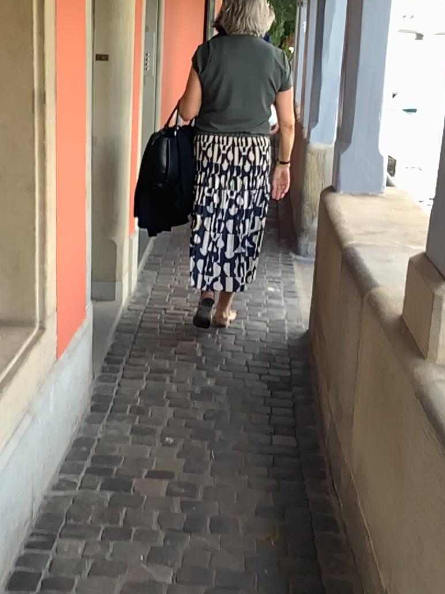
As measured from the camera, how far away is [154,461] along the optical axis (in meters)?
3.15

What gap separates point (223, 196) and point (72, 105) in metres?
1.38

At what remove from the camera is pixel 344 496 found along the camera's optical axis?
295 cm

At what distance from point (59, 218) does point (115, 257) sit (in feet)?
3.57

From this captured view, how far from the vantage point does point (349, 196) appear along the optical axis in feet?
12.8

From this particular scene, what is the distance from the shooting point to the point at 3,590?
7.80 feet

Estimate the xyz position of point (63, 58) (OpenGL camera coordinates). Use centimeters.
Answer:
(-51, 76, -292)

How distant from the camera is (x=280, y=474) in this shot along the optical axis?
3127 millimetres

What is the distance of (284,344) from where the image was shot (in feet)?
14.5

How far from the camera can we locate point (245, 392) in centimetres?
382

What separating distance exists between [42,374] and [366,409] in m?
0.97

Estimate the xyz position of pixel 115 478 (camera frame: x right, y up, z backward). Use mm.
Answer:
(-349, -593, -3014)

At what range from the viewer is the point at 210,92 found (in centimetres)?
422

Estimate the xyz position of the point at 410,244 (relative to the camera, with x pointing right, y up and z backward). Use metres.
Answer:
(0.64, 0.18, -3.16)

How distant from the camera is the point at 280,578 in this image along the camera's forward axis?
2.53 meters
